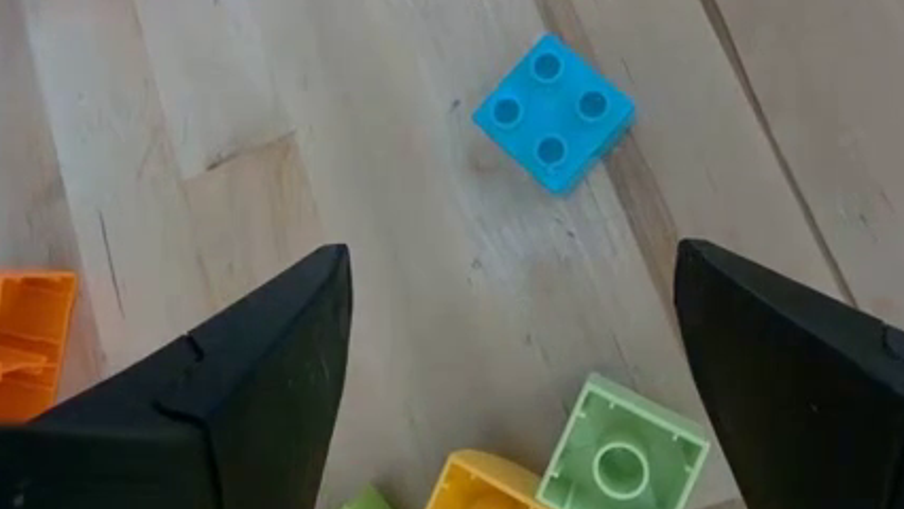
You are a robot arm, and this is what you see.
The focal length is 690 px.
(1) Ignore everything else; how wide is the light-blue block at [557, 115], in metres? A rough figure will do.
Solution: The physical width of the light-blue block at [557, 115] comes out to 0.03 metres.
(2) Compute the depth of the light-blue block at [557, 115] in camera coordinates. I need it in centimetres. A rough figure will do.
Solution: The camera is separated from the light-blue block at [557, 115] by 18 centimetres.
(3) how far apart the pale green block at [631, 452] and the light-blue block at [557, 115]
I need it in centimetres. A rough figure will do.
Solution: A straight line from the pale green block at [631, 452] to the light-blue block at [557, 115] would be 9 centimetres long.
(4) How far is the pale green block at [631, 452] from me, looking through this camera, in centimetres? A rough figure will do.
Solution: The z-distance from the camera to the pale green block at [631, 452] is 17 centimetres.
